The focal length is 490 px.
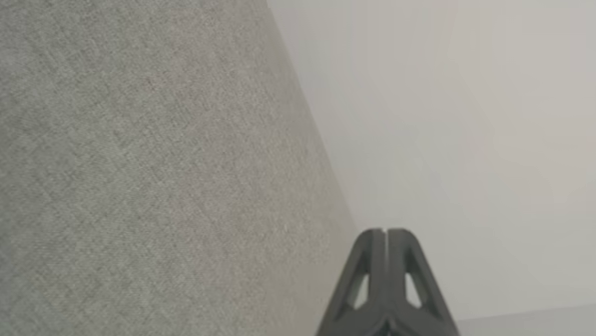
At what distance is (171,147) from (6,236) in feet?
0.282

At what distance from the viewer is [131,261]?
204mm

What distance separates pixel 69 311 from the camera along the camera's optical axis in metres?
0.177

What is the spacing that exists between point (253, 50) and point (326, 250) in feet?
0.524

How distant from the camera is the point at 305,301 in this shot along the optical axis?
0.330 m

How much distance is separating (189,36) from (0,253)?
0.149 m

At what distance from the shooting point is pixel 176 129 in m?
0.244

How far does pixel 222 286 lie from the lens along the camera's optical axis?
0.251 metres

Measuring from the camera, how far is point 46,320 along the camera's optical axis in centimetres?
17.0

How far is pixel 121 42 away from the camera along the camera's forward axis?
0.733ft

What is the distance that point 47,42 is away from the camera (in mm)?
189

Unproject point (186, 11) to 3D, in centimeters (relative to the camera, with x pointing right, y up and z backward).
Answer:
(-5.9, 8.5, -27.5)

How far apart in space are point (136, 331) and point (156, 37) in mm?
133

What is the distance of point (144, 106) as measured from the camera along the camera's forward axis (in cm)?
22.7

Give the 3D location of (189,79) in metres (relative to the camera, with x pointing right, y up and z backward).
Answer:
(-0.054, 0.046, -0.261)

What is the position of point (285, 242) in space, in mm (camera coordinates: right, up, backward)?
(-8, -47, -320)

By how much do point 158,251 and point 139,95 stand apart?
68 mm
